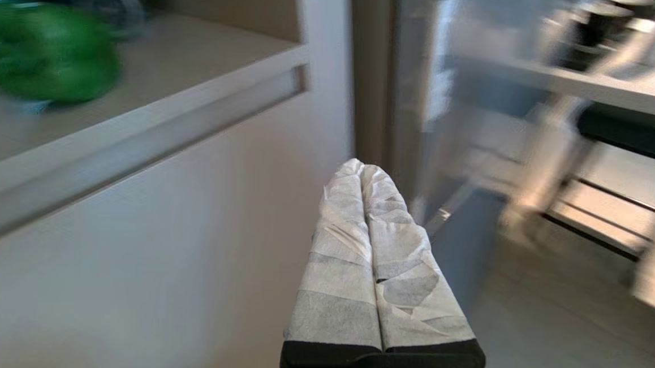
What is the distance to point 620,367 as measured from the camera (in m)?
1.18

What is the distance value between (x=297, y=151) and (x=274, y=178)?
0.04 meters

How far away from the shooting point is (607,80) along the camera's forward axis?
0.87 metres

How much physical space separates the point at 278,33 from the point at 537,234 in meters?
1.58

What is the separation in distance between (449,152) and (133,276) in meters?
0.43

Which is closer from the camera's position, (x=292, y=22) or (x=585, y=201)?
(x=292, y=22)

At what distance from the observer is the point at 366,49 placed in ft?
1.47

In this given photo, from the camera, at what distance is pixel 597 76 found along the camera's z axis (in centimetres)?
88.8

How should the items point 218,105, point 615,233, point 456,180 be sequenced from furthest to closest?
point 615,233
point 456,180
point 218,105

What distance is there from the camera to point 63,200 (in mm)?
265

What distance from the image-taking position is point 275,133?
380 mm

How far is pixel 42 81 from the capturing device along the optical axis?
0.25 m

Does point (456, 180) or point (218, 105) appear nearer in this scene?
point (218, 105)

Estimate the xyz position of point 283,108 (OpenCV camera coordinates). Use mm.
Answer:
(-45, -76, 375)

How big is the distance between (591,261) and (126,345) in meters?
1.71

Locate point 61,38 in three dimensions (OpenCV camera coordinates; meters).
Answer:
(-0.175, -0.096, 0.244)

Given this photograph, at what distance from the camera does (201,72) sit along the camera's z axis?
313 mm
